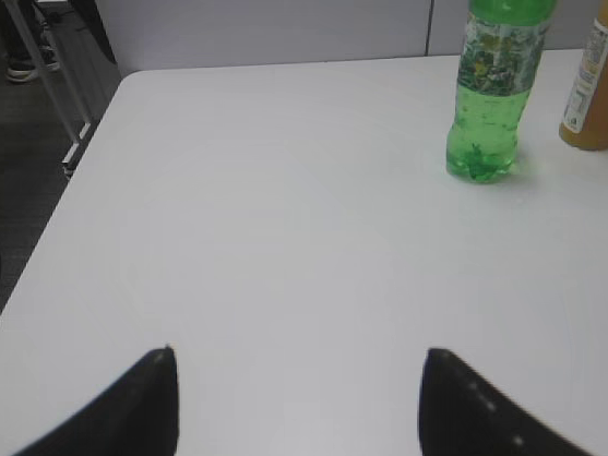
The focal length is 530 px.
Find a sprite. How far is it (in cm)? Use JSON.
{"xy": [492, 93], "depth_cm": 40.1}
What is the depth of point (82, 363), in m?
0.36
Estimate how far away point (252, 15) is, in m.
0.59
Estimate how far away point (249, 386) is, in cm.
34.1
